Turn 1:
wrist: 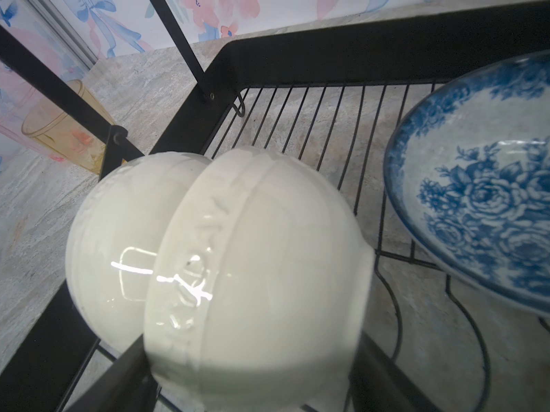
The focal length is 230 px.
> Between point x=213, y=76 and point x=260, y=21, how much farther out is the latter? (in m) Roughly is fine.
0.17
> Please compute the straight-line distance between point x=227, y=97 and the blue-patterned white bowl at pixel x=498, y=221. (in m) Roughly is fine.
0.24
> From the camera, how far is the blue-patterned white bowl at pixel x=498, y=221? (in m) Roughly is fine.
0.13
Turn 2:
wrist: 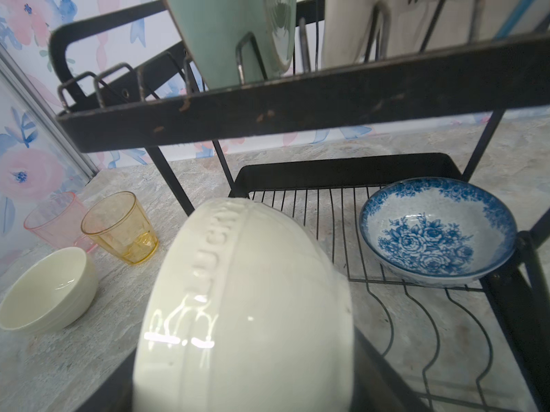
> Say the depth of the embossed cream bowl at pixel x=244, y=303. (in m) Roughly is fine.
0.07
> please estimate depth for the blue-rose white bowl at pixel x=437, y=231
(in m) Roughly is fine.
0.27
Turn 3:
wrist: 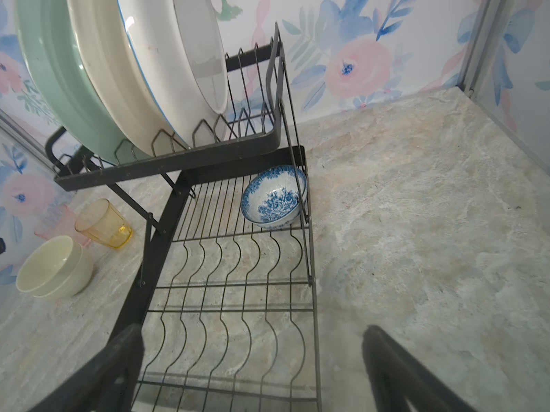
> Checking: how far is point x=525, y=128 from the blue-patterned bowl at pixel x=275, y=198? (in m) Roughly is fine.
0.48
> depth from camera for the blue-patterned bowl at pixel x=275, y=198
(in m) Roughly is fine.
0.43
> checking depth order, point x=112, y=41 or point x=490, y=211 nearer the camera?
point x=112, y=41
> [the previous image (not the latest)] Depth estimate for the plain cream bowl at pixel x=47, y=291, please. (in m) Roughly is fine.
0.32
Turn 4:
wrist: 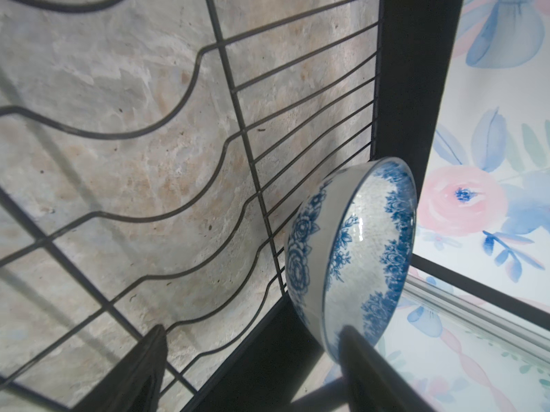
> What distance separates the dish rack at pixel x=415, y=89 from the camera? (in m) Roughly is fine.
0.19
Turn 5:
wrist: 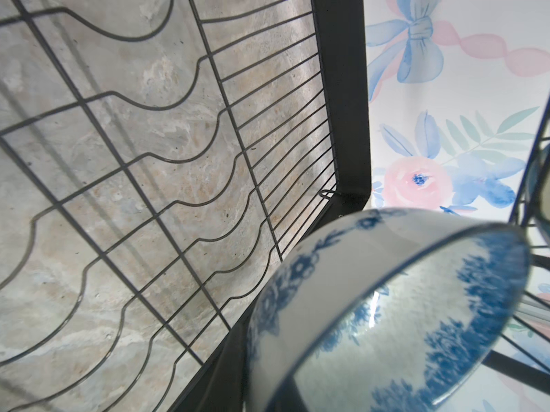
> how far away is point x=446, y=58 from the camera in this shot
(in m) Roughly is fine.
0.37
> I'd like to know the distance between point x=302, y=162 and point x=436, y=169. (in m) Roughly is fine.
0.33
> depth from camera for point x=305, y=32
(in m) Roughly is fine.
0.25
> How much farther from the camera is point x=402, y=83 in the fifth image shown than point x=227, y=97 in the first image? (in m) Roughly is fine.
0.17
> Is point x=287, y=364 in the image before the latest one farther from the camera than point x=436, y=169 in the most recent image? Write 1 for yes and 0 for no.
0
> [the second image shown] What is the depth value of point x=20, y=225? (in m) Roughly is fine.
0.49
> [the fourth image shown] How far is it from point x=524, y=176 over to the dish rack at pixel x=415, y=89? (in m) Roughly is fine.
0.29
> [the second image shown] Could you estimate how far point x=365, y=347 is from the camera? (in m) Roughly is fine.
0.08
